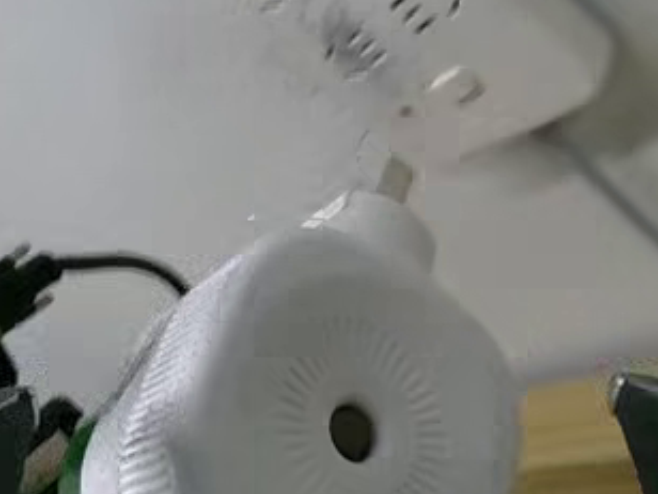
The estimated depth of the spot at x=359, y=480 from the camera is 4.2in.
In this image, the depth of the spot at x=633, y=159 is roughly 13.9in.
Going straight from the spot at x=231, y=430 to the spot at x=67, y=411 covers 5.7in.
